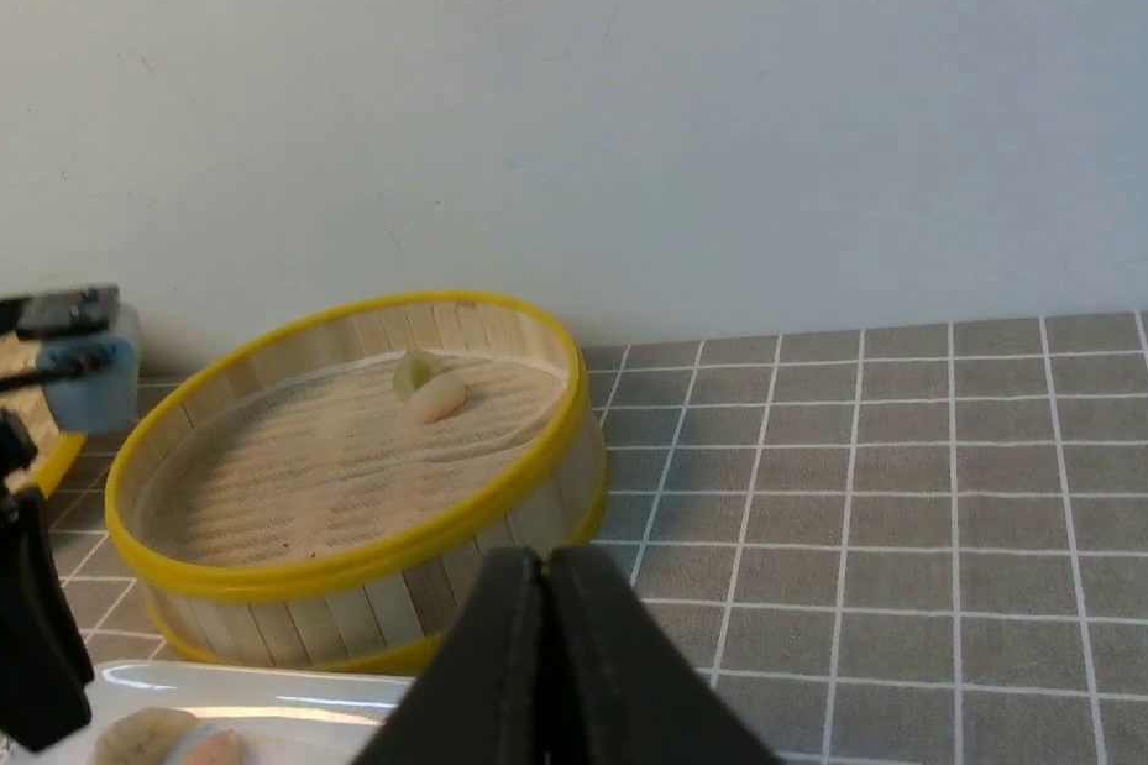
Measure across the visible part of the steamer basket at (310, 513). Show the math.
Actual span ≈ 24.3 cm
Edges: (147, 603), (585, 377)
Span in pixels = sqrt((585 - 147)^2 + (603 - 377)^2) = 493 px
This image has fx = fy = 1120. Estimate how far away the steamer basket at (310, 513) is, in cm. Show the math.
Depth = focal length * actual span / span in pixels = 1120 * 24.3 / 493 = 55.2 cm
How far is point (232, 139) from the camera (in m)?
0.737
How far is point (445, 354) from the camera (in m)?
0.705
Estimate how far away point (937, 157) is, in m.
0.615
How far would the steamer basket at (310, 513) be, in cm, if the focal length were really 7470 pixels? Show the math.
Depth = focal length * actual span / span in pixels = 7470 * 24.3 / 493 = 368.2 cm
